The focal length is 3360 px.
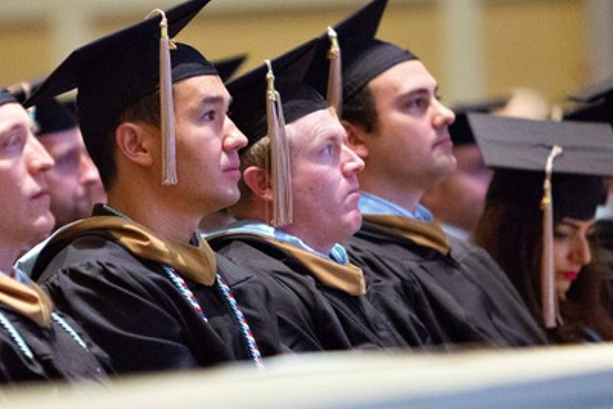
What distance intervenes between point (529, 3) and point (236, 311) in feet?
33.1

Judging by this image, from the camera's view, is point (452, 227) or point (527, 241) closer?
point (527, 241)

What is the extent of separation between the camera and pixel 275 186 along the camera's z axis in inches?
314

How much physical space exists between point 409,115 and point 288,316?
126 centimetres

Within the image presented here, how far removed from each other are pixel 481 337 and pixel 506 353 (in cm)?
430

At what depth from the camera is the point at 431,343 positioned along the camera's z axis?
9.04m

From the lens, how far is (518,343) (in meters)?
9.49

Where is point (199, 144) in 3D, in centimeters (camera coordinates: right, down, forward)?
(-24, -13, 756)

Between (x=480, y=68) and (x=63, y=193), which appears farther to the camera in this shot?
(x=480, y=68)

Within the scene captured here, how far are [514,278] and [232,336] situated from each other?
2702 millimetres

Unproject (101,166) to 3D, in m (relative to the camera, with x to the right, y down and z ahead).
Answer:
(-0.48, -0.09, 7.83)

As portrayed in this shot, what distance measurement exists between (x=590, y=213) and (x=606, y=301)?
1.07 ft

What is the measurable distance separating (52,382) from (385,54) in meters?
2.70

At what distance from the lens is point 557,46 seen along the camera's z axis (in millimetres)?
17320

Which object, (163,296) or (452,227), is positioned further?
(452,227)

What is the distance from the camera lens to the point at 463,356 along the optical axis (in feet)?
14.4

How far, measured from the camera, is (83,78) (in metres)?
7.85

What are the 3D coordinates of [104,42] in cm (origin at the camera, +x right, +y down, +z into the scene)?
(-46, -37, 764)

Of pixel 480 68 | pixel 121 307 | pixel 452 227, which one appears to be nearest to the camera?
pixel 121 307

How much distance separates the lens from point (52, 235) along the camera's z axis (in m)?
7.76

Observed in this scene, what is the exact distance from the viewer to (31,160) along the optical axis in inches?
291

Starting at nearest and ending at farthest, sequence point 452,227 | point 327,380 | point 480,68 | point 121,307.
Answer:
1. point 327,380
2. point 121,307
3. point 452,227
4. point 480,68

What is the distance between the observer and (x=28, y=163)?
24.2 ft
